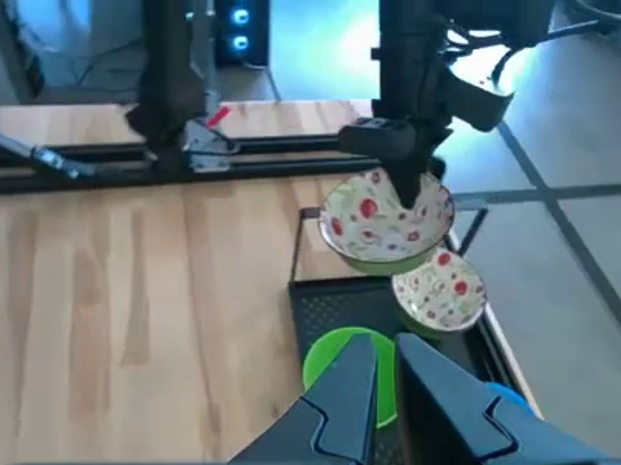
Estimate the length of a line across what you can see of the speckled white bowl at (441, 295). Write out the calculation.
Physical size ≈ 10.6 cm
Opposite edges: (408, 317), (477, 272)
Apparent size = √((477 − 408)² + (317 − 272)²) = 82 px
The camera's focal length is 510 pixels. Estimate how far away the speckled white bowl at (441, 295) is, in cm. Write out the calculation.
Depth = focal length × physical size / apparent size = 510 × 10.6 / 82 = 65.9 cm
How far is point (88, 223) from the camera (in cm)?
67.5
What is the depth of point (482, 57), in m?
0.413
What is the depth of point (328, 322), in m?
0.645
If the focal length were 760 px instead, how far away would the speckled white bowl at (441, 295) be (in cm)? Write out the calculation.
Depth = focal length × physical size / apparent size = 760 × 10.6 / 82 = 98.2 cm
